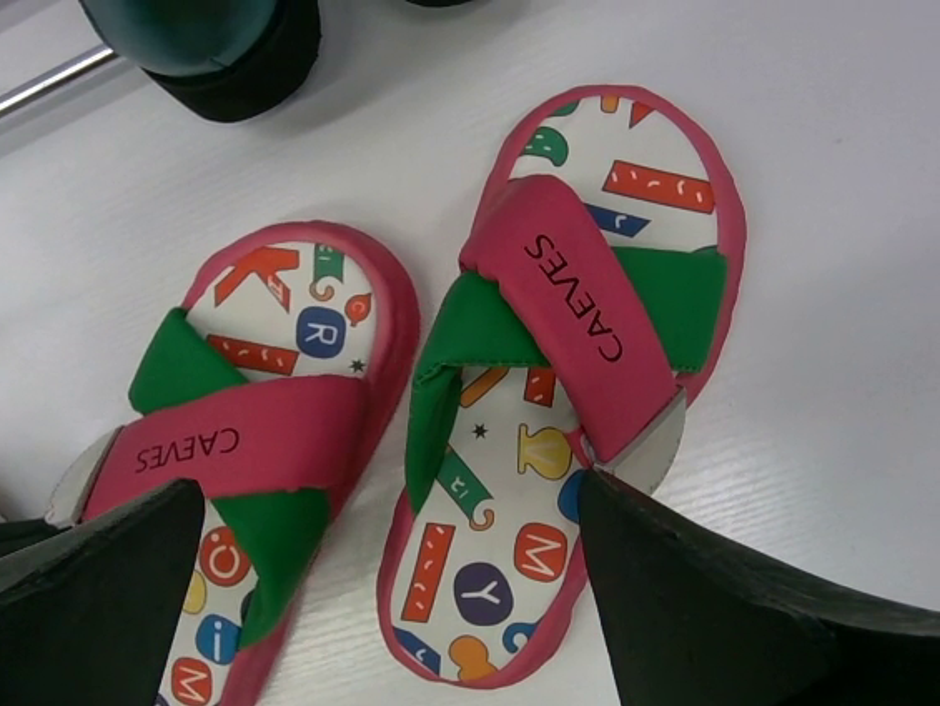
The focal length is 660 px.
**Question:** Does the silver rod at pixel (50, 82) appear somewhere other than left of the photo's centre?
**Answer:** no

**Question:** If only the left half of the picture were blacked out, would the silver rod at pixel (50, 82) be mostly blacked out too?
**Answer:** yes

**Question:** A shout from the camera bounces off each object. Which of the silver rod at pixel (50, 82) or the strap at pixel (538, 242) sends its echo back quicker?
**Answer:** the strap

